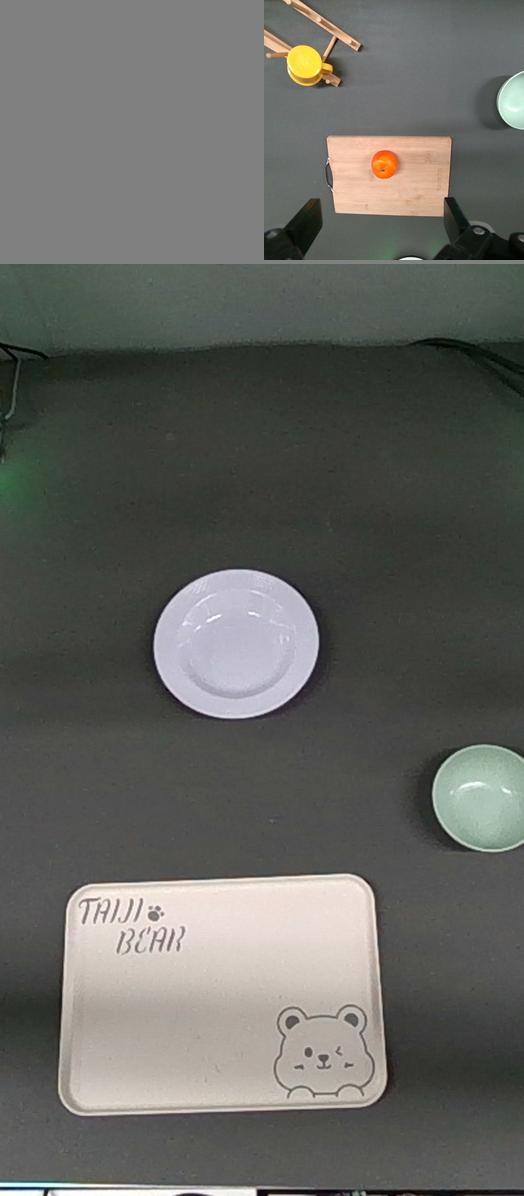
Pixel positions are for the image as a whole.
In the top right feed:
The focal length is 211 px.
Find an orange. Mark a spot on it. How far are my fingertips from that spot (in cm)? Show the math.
Where the fingertips would meet: at (383, 211), depth: about 16.4 cm
Orange: at (384, 164), depth: about 51.4 cm
Forward = object depth - fingertip depth = 51.4 - 16.4 = 35.0 cm
Right of the fingertips: about -1.9 cm
Down from the fingertips: about 1.6 cm
Straight-line distance = sqrt(forward^2 + right^2 + down^2) = sqrt(35.0^2 + (-1.9)^2 + 1.6^2) = 35.1 cm
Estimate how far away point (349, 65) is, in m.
0.522
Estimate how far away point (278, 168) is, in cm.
61.1
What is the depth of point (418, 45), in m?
0.499
